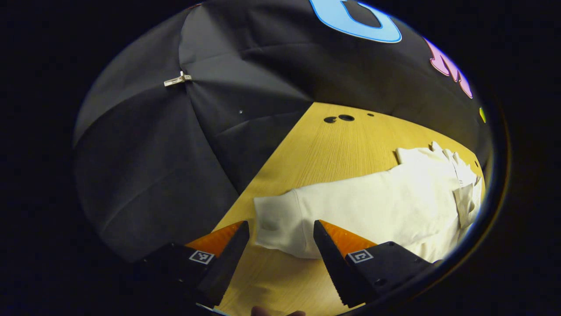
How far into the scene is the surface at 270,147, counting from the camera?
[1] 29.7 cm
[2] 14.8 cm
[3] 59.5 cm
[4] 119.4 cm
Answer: [3] 59.5 cm
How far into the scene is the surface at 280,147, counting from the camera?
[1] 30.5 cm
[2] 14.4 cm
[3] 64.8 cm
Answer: [1] 30.5 cm
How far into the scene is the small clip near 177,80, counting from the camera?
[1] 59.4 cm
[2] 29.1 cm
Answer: [2] 29.1 cm
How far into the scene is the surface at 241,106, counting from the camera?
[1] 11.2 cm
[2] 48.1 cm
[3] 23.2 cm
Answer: [2] 48.1 cm
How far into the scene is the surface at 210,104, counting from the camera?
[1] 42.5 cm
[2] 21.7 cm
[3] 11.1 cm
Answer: [1] 42.5 cm
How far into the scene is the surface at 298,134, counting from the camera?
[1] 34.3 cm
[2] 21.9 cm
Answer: [1] 34.3 cm
